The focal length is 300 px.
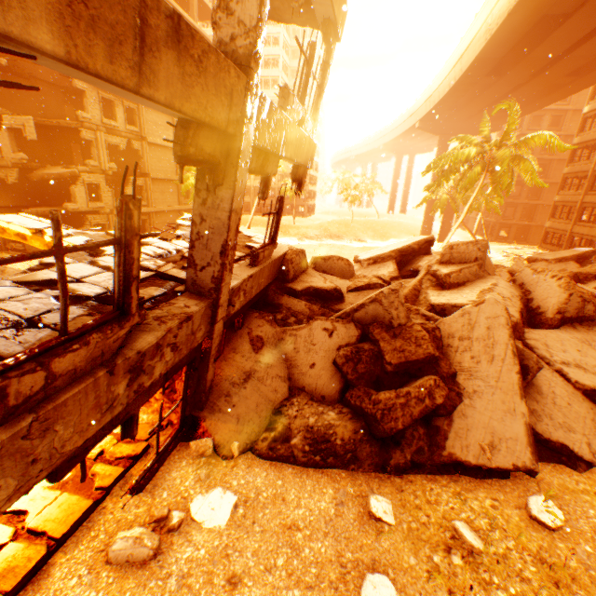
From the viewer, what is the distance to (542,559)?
13.5 ft

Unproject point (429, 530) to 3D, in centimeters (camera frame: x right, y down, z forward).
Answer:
(197, 347, 445)

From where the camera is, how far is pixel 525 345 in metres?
8.02

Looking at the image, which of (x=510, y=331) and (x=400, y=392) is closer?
(x=400, y=392)

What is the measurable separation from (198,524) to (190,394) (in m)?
1.89

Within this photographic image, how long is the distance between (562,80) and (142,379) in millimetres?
40052

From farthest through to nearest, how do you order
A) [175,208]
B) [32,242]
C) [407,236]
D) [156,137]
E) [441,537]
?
[407,236]
[175,208]
[156,137]
[32,242]
[441,537]

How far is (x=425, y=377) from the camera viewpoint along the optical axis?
543cm

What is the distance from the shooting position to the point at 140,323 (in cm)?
324

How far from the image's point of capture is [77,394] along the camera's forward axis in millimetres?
2533

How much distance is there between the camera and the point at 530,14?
17.3 m

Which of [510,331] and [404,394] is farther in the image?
[510,331]

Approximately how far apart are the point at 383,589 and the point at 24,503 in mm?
4900

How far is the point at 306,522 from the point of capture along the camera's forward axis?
4363 millimetres

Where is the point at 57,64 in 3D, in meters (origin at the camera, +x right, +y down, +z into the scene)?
(-1.42, -1.38, 1.76)

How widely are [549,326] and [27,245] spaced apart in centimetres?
3043

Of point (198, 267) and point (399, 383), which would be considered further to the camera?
point (399, 383)

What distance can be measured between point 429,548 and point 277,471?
2.43 m

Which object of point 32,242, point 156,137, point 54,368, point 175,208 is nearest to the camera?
point 54,368

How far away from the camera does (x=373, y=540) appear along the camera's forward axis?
168 inches

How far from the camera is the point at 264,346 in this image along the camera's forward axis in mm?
6898

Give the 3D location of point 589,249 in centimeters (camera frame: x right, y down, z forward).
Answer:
(1838, -308, 1877)

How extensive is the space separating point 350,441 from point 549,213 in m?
44.2
